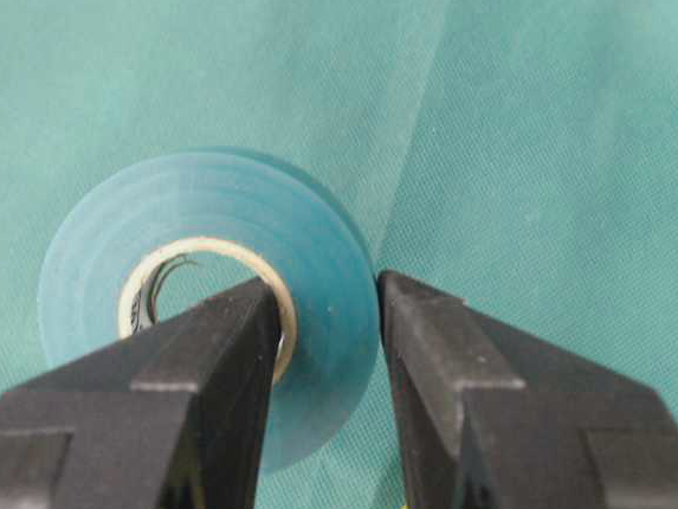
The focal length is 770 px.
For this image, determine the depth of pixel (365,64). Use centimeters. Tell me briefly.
The distance from the camera to pixel (365,64) is 25.1 centimeters.
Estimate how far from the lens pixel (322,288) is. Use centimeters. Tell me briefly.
Pixel (322,288) has a depth from the camera of 15.9 centimeters.
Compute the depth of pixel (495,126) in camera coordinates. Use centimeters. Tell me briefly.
The z-distance from the camera to pixel (495,126) is 25.0 centimeters.
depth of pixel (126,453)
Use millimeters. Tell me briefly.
Pixel (126,453) has a depth from the camera of 78 millimeters.
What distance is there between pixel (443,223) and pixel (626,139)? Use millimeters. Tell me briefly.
The distance from pixel (443,223) to pixel (626,139) is 68 millimeters.
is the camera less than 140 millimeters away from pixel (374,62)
No
